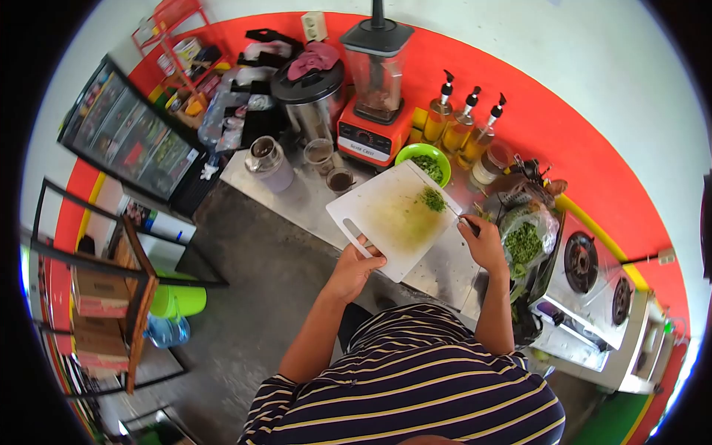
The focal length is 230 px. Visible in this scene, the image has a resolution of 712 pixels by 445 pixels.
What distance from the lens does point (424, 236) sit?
1.583 feet

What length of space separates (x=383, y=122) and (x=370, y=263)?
0.395 metres

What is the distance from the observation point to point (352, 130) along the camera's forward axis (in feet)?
2.029

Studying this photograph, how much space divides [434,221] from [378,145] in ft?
0.872

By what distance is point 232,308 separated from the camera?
1.310m

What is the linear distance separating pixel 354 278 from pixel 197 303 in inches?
61.85

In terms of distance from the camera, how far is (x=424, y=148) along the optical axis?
644 mm

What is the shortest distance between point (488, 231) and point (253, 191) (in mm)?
733

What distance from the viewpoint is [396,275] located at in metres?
0.421

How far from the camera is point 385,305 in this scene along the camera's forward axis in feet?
4.601

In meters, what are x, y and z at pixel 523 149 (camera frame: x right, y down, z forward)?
(0.503, -0.226, 0.530)

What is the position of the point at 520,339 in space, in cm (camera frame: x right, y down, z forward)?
(48.7, 35.1, 48.1)

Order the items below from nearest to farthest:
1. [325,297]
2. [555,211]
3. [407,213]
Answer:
[325,297]
[407,213]
[555,211]

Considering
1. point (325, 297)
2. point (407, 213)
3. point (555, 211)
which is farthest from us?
point (555, 211)

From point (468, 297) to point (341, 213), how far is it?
1.516ft

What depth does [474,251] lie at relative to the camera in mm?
420

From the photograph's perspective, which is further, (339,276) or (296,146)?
(296,146)

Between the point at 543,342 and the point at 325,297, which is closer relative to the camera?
the point at 325,297

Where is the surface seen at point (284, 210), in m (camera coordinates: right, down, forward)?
(-0.233, -0.038, 0.722)

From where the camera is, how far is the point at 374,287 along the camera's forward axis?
4.516 feet

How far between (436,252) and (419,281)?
151 mm

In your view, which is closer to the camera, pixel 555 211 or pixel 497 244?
pixel 497 244

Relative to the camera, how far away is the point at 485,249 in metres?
0.401
